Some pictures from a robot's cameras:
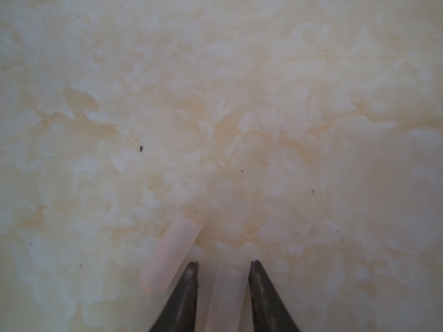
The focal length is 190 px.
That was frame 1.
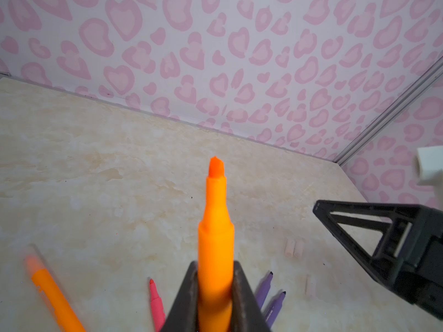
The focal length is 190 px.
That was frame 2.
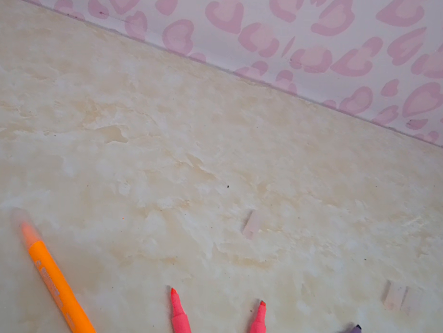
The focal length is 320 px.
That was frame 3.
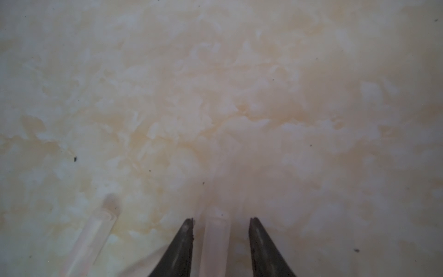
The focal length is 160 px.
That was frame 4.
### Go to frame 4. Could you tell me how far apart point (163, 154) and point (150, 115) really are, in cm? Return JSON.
{"value_cm": 3.1}

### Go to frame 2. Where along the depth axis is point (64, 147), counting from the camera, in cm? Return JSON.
{"value_cm": 34.6}

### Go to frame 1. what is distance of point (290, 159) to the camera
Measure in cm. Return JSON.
{"value_cm": 10.7}

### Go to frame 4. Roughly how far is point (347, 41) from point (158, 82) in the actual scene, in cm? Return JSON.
{"value_cm": 14.5}

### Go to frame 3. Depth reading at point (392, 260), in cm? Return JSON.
{"value_cm": 48.8}

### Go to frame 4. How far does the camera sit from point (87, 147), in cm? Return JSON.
{"value_cm": 12.2}

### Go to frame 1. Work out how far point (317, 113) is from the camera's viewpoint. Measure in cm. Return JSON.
{"value_cm": 11.1}

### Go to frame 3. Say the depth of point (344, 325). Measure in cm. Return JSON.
{"value_cm": 38.2}

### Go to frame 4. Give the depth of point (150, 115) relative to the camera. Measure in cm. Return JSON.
{"value_cm": 12.1}

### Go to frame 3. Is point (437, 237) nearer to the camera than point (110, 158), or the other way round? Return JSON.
{"value": "point (110, 158)"}

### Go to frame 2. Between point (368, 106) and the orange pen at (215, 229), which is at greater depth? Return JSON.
{"value": "point (368, 106)"}

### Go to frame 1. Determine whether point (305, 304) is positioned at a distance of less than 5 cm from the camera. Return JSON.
{"value": false}

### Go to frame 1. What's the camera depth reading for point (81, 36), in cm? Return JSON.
{"value_cm": 13.4}

